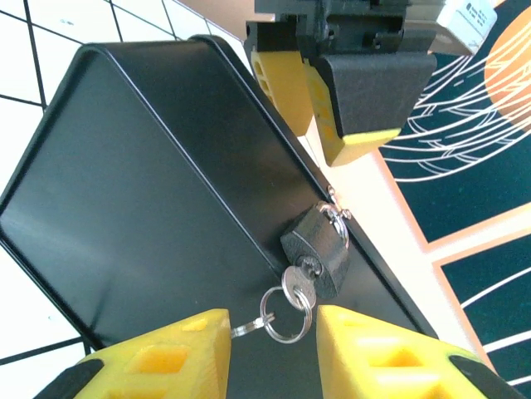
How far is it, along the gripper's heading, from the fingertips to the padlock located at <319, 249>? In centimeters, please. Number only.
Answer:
3.8
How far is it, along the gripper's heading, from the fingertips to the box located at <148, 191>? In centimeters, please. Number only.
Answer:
5.6
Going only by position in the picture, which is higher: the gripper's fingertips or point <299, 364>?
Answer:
The gripper's fingertips
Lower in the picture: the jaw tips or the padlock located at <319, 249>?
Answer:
The jaw tips
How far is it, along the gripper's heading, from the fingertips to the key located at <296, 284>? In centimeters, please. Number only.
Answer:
2.5
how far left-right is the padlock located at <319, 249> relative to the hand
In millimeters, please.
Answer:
right: 19
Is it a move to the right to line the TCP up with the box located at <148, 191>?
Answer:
No
